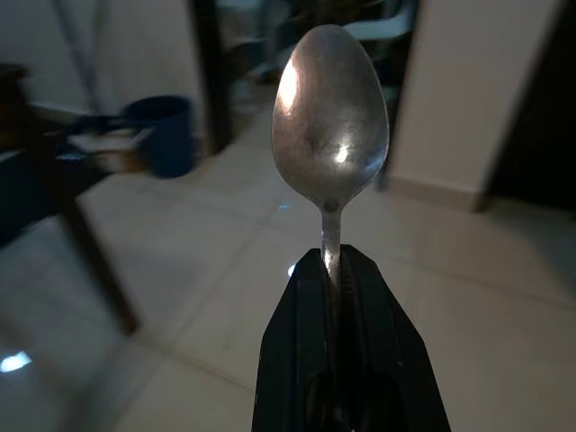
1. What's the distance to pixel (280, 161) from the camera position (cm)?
12.3 cm
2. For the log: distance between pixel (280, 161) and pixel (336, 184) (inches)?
0.8 in
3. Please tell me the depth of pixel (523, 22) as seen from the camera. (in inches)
36.8 in
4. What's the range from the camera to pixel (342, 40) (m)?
0.119 m
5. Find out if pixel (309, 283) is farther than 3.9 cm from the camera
yes
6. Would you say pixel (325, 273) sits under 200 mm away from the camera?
yes
